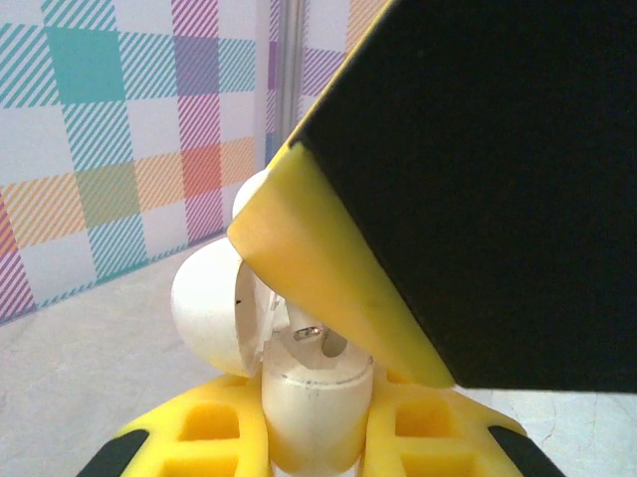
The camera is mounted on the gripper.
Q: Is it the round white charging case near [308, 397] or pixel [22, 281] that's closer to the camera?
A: round white charging case near [308, 397]
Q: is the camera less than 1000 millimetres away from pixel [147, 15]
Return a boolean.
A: true
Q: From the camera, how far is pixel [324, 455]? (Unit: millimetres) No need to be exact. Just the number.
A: 64
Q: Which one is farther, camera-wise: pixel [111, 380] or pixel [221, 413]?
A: pixel [111, 380]
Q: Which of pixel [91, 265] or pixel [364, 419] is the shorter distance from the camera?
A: pixel [364, 419]
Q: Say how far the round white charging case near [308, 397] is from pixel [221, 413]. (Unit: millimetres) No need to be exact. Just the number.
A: 18
